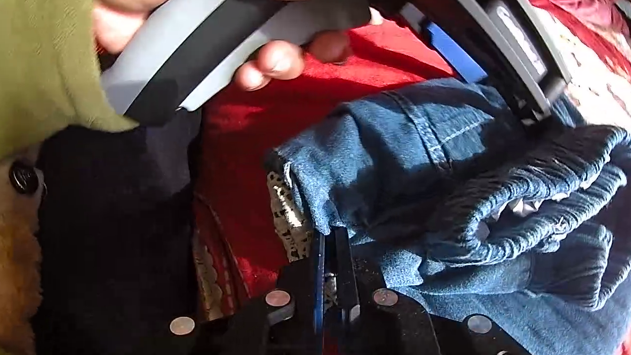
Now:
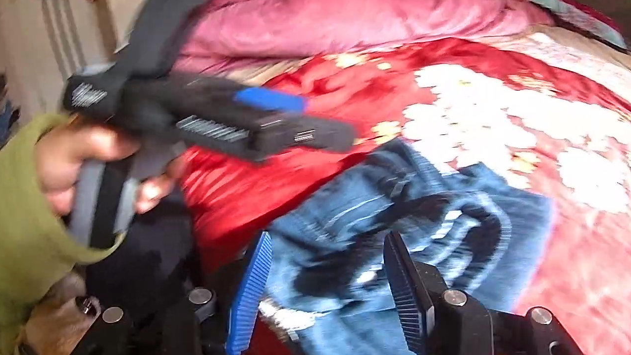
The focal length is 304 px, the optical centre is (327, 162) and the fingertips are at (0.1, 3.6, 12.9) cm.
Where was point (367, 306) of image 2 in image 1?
[476, 282]
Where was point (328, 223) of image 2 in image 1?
[447, 136]
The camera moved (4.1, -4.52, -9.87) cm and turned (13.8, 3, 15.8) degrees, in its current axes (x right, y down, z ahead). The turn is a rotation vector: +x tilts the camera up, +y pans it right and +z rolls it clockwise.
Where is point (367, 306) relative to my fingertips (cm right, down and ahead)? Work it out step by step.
In image 1: (476, 282)
Lens distortion: too large to triangulate
Depth by eye ≈ 19.5 cm
Right of the camera ≈ 2.9 cm
Down from the camera ≈ 10.0 cm
Offset = (right, down, depth) - fingertips = (2.9, 10.0, 19.5) - (0.1, 3.6, 12.9) = (2.8, 6.4, 6.6) cm
Is that point where the fingertips would close? no
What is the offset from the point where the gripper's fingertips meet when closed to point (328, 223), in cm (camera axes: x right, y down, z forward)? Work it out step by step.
In image 1: (447, 136)
Lens distortion: small
Without the rotation = (447, 136) rotated by (-13.8, -3, -15.8) degrees = (427, 179)
Parallax in x = 427 - 328 = 99 px
Pixels from centre = 427 - 327 = 100 px
Depth = (focal length × move right - pixels from centre × move ahead) / parallax = (304 × 4.1 - 100 × (-9.87)) / 99 = (1246.4 - (-987)) / 99 = 2233.4 / 99 = 22.6 cm
Right of the camera = (x - centre x) × depth / focal length = (328 - 327) × 22.6 / 304 = 0.1 cm
Down from the camera = (y - centre y) × depth / focal length = (223 - 162) × 22.6 / 304 = 4.5 cm
Offset = (right, down, depth) - fingertips = (0.1, 4.5, 22.6) - (0.1, 3.6, 12.9) = (0.0, 0.9, 9.7) cm
Is that point where the fingertips would close? no
